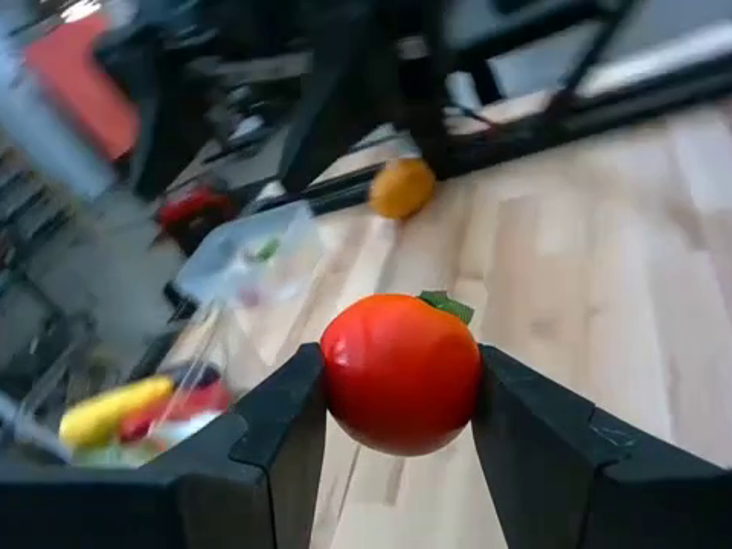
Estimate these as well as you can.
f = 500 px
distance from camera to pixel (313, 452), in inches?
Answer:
3.4
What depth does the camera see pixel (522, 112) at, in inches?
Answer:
27.0
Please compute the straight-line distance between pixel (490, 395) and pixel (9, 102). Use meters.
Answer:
5.330
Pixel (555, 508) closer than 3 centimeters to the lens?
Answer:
no
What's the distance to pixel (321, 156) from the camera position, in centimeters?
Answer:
21.2
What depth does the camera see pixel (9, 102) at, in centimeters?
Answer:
415.8
